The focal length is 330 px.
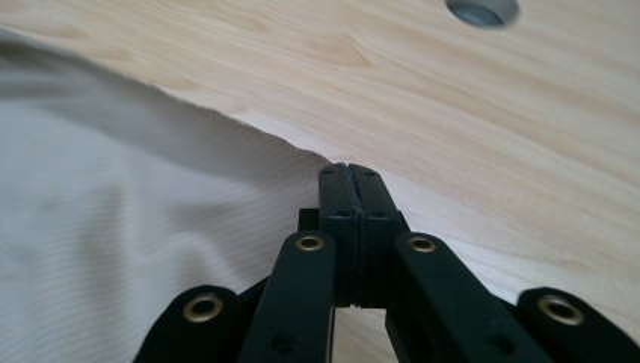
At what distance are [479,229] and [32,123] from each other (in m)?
0.230

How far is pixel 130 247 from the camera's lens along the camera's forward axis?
0.469 feet

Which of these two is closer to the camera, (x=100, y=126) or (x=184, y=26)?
(x=100, y=126)

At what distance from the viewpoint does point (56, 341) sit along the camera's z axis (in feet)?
0.415

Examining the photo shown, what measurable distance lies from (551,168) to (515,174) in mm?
20

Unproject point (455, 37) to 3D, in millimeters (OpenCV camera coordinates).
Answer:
(85, -90, 204)

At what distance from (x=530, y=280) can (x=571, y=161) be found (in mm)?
71

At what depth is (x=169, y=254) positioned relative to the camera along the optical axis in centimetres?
14.2

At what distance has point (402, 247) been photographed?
0.238 feet

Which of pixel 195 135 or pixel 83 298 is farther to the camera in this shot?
pixel 195 135

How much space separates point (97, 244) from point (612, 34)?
1.036ft

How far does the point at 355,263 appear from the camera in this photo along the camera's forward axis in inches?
3.19

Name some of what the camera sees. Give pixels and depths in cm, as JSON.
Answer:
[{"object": "cloth", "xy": [113, 227], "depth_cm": 14.7}]

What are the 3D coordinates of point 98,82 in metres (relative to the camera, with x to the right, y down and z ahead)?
(-0.124, -0.055, 0.183)

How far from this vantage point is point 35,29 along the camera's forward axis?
0.200 m

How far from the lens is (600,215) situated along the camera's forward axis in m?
0.154

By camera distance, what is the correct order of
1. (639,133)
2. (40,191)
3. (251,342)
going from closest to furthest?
1. (251,342)
2. (40,191)
3. (639,133)

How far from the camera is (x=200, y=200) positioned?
15.3cm
